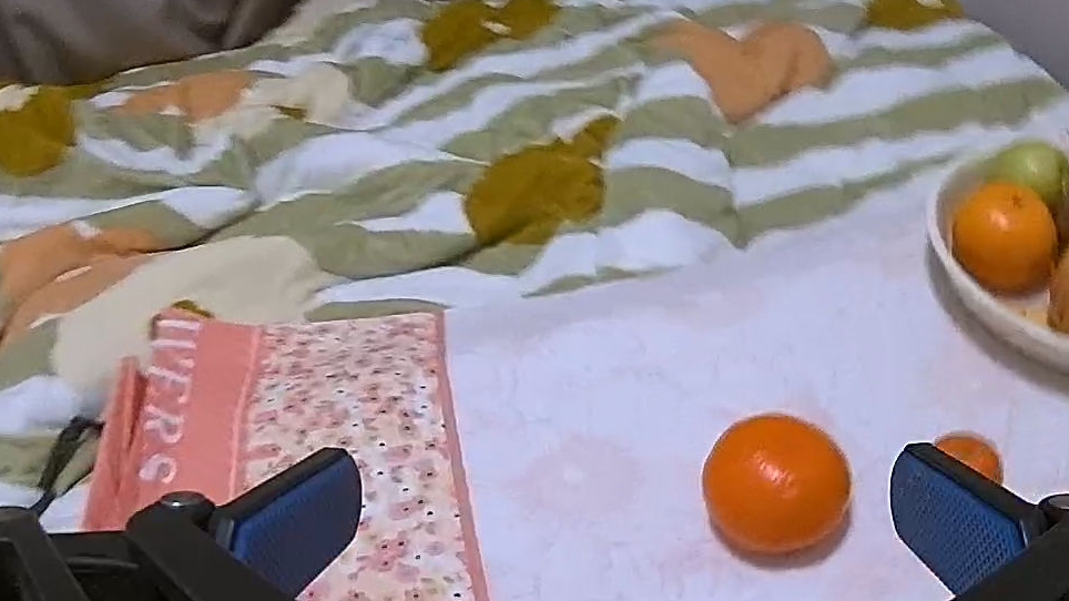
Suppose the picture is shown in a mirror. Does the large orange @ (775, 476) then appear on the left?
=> yes
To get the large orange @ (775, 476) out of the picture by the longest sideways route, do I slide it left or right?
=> left
